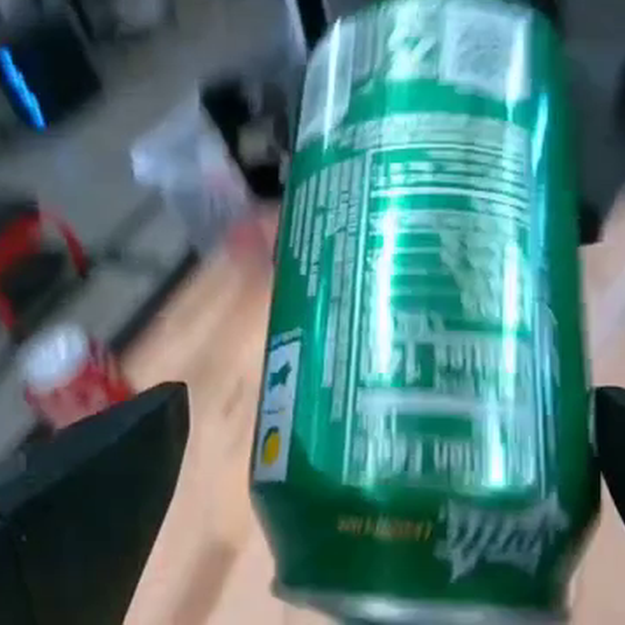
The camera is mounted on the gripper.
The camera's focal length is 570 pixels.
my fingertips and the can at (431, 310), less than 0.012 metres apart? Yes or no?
No
